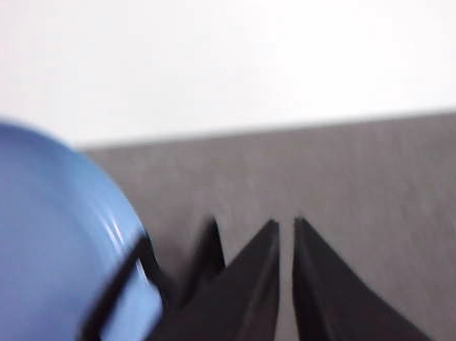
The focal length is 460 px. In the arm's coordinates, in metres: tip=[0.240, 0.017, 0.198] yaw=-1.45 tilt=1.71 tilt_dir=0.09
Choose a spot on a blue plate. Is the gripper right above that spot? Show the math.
Blue plate: pixel (28, 239)
Going straight down, the gripper lands: below the image
Gap right in the image ≈ -0.195 m
Gap up in the image ≈ 0.191 m
Image right, in the arm's axes = (cos(yaw), sin(yaw)) = (cos(-1.45), sin(-1.45)) = (0.121, -0.993)
Image up, in the arm's axes = (-sin(yaw), cos(yaw)) = (0.993, 0.121)
Move = gap right × image right + gap up × image up = -0.195 × (0.121, -0.993) + 0.191 × (0.993, 0.121) = (0.166, 0.217) m
Target = tip + move = (0.240, 0.017) + (0.166, 0.217) = (0.406, 0.234) m
Distance to move = √(0.166² + 0.217²) = 0.273 m
Lined up (within 0.02 m)? 0.273 ≥ 0.02, so no
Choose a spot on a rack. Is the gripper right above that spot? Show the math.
Rack: pixel (116, 290)
Going straight down, the gripper lands: below the image
Gap right in the image ≈ -0.123 m
Gap up in the image ≈ 0.148 m
Image right, in the arm's axes = (cos(yaw), sin(yaw)) = (cos(-1.45), sin(-1.45)) = (0.121, -0.993)
Image up, in the arm's axes = (-sin(yaw), cos(yaw)) = (0.993, 0.121)
Move = gap right × image right + gap up × image up = -0.123 × (0.121, -0.993) + 0.148 × (0.993, 0.121) = (0.132, 0.140) m
Target = tip + move = (0.240, 0.017) + (0.132, 0.140) = (0.372, 0.157) m
Distance to move = √(0.132² + 0.140²) = 0.192 m
Lined up (within 0.02 m)? 0.192 ≥ 0.02, so no
